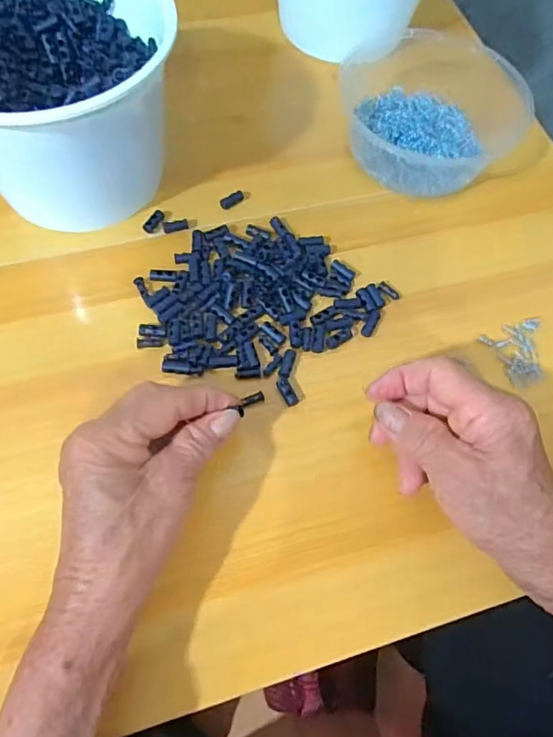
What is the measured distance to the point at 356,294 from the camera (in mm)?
358

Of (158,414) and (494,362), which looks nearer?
(158,414)

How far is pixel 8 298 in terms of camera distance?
0.358m

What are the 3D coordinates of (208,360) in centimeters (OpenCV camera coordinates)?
(-4.3, -0.5, 32.9)

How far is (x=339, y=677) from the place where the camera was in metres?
0.646

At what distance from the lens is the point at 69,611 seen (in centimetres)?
21.8

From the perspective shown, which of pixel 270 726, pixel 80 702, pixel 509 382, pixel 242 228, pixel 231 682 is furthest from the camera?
pixel 270 726

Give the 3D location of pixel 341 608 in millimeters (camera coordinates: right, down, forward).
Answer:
(35, 129, 280)

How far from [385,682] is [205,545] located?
0.472 metres

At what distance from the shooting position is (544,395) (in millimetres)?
338

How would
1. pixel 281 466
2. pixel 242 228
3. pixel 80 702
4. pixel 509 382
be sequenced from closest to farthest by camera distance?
pixel 80 702, pixel 281 466, pixel 509 382, pixel 242 228

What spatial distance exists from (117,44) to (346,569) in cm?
36.4

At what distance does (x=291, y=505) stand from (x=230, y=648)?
7.9 centimetres

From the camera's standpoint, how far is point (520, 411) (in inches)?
9.97

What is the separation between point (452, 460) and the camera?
0.254m

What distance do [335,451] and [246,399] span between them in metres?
0.064

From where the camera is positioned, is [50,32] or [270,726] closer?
[50,32]

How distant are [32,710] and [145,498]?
90 millimetres

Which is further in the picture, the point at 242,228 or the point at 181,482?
the point at 242,228

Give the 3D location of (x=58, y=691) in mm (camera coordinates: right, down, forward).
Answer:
(-88, 131, 209)

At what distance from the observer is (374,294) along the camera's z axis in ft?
1.166

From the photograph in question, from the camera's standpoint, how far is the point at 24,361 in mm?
344

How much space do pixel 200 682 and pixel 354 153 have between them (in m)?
0.369
